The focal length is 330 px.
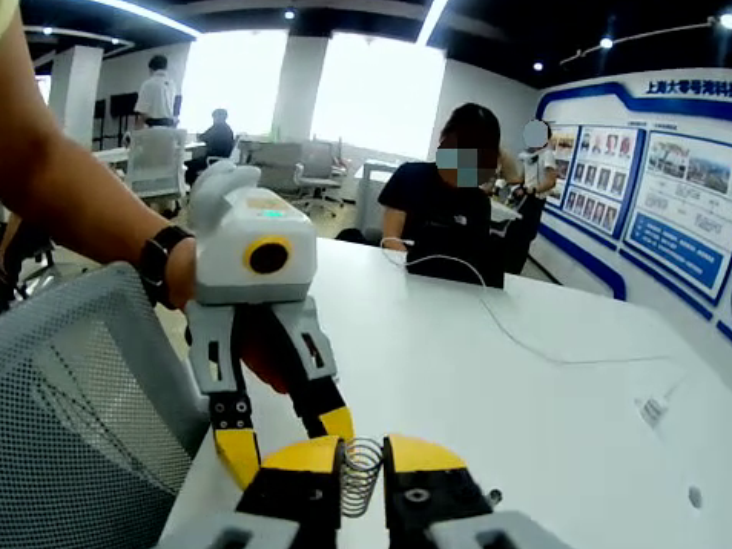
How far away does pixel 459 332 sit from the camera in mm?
485

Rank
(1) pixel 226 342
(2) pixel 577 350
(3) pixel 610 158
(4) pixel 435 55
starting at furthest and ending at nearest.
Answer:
(4) pixel 435 55 > (3) pixel 610 158 > (2) pixel 577 350 > (1) pixel 226 342

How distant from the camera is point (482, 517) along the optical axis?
2.05 inches

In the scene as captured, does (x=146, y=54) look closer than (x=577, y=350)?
No

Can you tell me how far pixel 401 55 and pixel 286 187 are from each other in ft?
8.552

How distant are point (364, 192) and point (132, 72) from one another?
556.5cm

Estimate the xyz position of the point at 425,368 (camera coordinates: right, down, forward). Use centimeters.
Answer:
(7.5, 11.7, 38.8)

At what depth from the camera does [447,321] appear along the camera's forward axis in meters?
0.509

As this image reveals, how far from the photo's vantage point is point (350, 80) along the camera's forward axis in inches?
158.92

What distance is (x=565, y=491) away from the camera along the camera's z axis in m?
0.223

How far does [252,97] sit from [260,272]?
4983 millimetres

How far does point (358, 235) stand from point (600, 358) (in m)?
1.031

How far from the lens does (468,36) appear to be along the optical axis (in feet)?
11.188

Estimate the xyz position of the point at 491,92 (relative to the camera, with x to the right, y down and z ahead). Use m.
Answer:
(1.873, -2.731, 4.029)

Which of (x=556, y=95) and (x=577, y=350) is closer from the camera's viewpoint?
(x=577, y=350)

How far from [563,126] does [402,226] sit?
3.714 meters

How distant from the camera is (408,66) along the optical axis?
155.34 inches

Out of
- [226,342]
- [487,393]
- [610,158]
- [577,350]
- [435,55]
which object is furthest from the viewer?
[435,55]

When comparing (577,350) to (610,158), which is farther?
(610,158)

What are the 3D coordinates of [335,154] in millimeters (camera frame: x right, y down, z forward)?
(-434, -1719, 4383)

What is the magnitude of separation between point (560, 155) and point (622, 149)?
119.0cm

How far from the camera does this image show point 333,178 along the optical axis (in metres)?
4.262

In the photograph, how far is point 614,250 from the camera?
2295 millimetres
